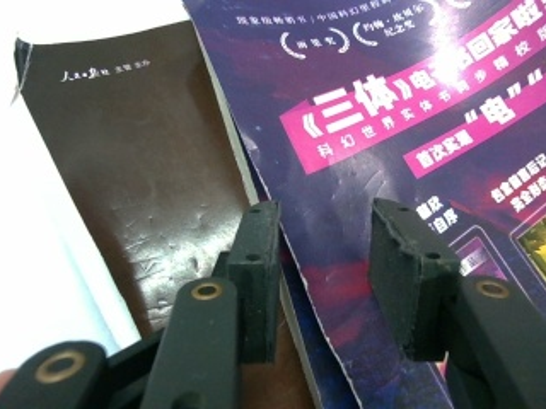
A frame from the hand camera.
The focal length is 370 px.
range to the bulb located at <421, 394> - Bulb not found.
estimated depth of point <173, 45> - 158 mm.
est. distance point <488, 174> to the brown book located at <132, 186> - 132 mm.
